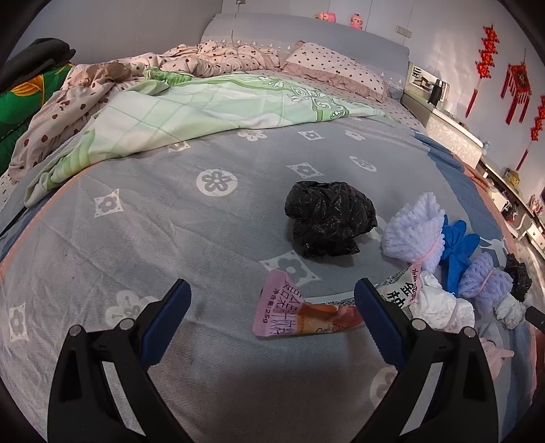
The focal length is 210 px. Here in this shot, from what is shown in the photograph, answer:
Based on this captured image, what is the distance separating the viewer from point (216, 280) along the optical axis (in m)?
0.148

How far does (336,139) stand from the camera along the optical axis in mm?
364

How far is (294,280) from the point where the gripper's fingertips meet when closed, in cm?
3.4

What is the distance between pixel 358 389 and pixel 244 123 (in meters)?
0.372

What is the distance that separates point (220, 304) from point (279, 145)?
0.252 meters

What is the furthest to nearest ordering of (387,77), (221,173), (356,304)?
(387,77) > (221,173) > (356,304)

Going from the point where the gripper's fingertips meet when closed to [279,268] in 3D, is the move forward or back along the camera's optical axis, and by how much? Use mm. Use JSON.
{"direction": "forward", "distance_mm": 34}

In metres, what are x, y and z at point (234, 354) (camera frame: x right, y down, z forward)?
(-0.024, 0.082, 0.109)

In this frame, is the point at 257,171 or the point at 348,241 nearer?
the point at 348,241

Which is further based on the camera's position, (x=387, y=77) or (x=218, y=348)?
(x=387, y=77)

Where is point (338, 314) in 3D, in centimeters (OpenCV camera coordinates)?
(3.9, 5.6, 11.3)

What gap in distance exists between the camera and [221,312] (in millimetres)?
129

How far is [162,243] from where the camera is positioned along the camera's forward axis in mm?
160

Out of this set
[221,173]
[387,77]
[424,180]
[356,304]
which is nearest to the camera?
[356,304]

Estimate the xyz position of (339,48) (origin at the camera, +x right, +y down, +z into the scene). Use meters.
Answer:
(0.549, -1.443, 1.239)

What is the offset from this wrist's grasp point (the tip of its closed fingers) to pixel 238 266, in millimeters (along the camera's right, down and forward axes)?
(-27, 1, 29)

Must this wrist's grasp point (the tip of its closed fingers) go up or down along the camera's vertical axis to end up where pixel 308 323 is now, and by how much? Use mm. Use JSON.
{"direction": "down", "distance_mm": 29}

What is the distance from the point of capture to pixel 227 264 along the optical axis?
159 mm

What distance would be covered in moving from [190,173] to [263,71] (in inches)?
51.32

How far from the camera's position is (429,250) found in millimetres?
157

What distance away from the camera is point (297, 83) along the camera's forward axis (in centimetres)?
59.1

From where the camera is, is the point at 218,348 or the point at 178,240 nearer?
the point at 218,348

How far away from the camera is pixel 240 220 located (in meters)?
0.193

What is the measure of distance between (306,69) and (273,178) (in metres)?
1.357

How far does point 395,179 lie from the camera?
29.6 cm

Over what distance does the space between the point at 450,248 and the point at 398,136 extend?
1.276ft

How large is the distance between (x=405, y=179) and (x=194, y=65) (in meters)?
0.975
